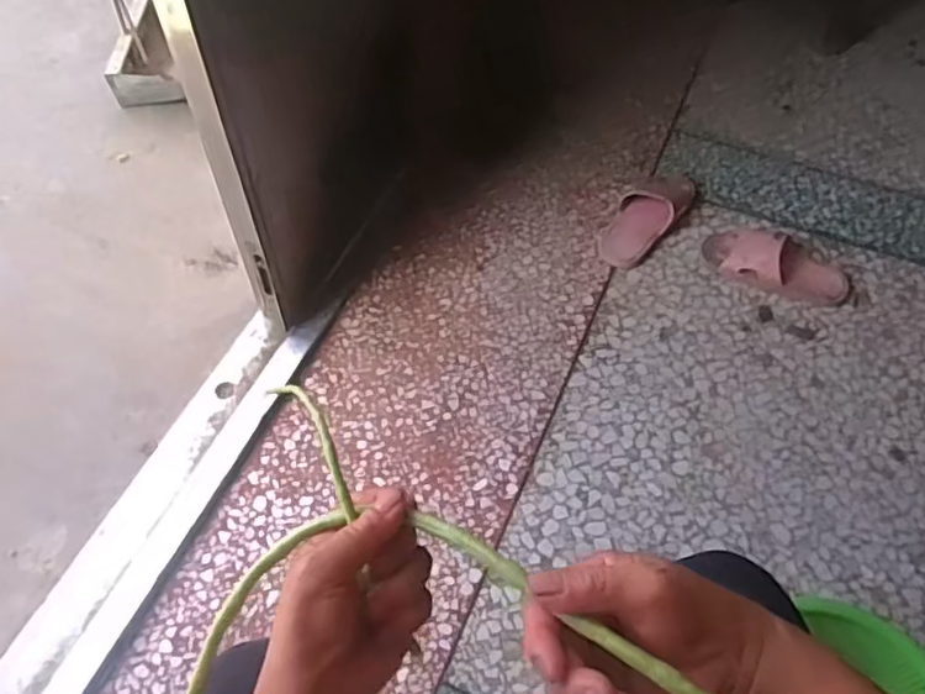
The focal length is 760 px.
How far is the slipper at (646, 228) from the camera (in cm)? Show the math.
Edge pixels: (685, 177), (605, 262)
Actual size across the view ~ 17.9 cm
Size in the image = sqrt((685 - 605)**2 + (262 - 177)**2) = 117 px
Distance from the camera = focal length * actual size / size in the image = 760 * 17.9 / 117 = 116.3 cm
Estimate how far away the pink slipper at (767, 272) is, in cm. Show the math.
Edge pixels: (703, 242), (850, 291)
Actual size across the view ~ 22.8 cm
Size in the image = sqrt((850 - 703)**2 + (291 - 242)**2) = 155 px
Distance from the camera = focal length * actual size / size in the image = 760 * 22.8 / 155 = 111.8 cm
